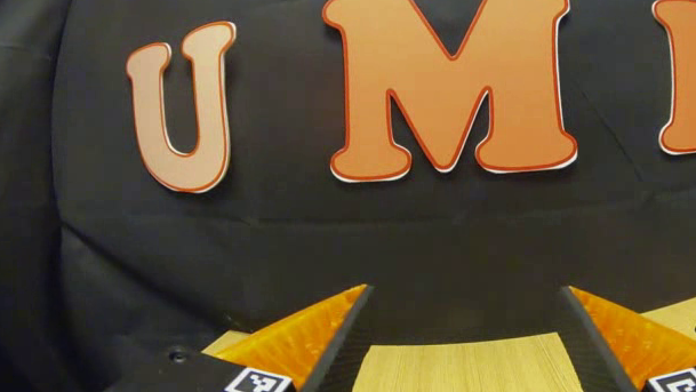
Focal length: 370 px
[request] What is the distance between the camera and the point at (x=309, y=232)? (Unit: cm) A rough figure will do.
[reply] around 57 cm
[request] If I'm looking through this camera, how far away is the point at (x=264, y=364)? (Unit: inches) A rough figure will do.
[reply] around 4 in
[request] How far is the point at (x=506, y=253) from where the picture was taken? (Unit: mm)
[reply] around 508 mm
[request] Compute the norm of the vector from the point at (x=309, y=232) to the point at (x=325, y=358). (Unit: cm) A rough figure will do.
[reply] around 48 cm
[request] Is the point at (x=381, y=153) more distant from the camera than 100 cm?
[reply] nope
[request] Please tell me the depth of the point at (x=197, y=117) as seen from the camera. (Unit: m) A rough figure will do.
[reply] around 0.57 m
